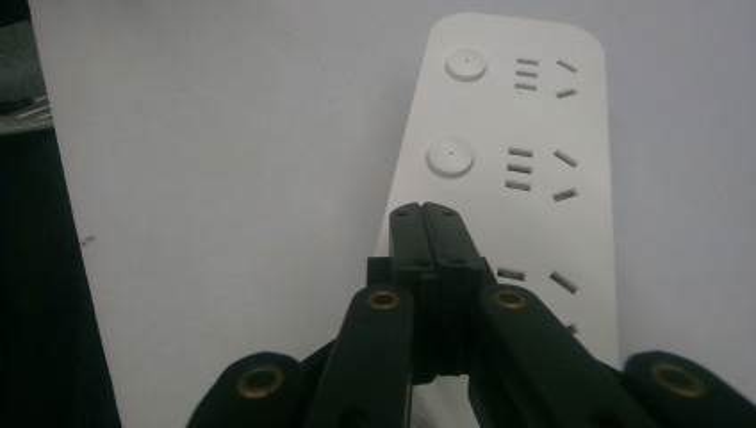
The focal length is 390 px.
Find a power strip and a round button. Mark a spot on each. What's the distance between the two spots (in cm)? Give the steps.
Power strip: at (505, 154), depth ≈ 12.5 cm
Round button: at (450, 152), depth ≈ 12.4 cm
Gap in the image plane ≈ 1.8 cm
Depth gap = 12.5 - 12.4 = 0.1 cm
Straight-line distance = √(gap in the image plane² + depth gap²) = √(1.8² + 0.1²) = 1.8 cm
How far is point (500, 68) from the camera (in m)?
0.143
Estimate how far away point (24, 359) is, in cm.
13.2
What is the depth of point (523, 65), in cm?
14.3
